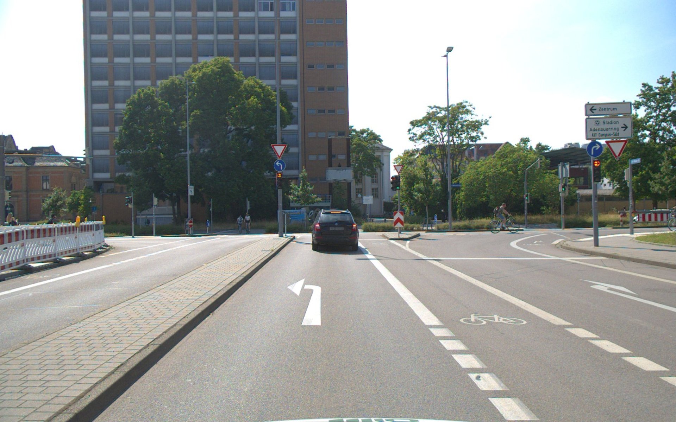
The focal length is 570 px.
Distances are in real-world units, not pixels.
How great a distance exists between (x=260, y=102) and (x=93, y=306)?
62.4m

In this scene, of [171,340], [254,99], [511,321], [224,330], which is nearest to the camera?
[171,340]

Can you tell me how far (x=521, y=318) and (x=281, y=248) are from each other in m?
13.7

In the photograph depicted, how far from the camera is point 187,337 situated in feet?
21.9

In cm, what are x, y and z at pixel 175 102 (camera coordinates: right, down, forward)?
(-2252, -1343, 7611)

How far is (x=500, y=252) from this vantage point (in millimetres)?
20297

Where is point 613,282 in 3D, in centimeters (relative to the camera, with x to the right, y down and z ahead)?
(572, 150, 1203)

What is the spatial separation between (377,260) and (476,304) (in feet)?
25.4

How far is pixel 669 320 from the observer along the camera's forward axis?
7876mm

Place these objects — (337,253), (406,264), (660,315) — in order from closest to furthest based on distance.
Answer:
(660,315)
(406,264)
(337,253)

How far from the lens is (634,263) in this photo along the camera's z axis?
16183 millimetres

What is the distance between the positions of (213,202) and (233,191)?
9.93 feet

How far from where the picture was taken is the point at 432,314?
824 cm

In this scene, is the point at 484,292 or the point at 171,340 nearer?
the point at 171,340

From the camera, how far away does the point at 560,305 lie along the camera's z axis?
909cm

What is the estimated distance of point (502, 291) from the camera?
34.9ft

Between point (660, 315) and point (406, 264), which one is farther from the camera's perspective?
point (406, 264)

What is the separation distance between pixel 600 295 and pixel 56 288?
10.6m

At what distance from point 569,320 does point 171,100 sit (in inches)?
2877

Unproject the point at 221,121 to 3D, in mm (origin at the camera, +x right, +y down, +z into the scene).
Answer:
(-14408, -9713, 66947)

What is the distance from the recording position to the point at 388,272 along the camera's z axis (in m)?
13.8

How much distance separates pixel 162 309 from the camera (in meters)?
7.83

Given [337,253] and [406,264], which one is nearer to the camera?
[406,264]
